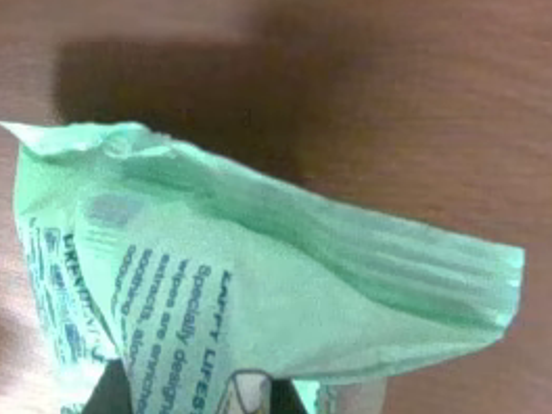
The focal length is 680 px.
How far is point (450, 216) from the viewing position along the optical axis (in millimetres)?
99

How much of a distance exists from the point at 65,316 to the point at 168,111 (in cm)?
3.6

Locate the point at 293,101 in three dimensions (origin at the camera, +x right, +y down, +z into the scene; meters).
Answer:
(0.002, -0.015, 0.099)

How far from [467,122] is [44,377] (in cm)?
11.0

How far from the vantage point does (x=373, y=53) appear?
0.301 ft

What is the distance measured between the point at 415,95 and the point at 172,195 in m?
0.036

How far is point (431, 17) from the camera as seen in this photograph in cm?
8.7

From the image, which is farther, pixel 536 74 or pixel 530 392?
pixel 530 392

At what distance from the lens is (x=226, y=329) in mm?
79

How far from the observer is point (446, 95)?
0.299 ft

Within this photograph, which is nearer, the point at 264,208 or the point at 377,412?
the point at 264,208

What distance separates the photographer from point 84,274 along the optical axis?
9.1 centimetres

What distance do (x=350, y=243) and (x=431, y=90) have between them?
0.075ft

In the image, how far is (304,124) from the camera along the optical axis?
0.329 ft

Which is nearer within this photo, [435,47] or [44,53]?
[435,47]

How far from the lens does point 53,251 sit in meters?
0.097

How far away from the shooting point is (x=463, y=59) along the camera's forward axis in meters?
0.088

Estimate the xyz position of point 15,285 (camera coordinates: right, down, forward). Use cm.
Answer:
(-5.6, 1.7, 14.2)

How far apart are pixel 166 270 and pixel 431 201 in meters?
0.039

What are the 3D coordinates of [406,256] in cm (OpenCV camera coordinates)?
(1.7, 0.6, 9.4)
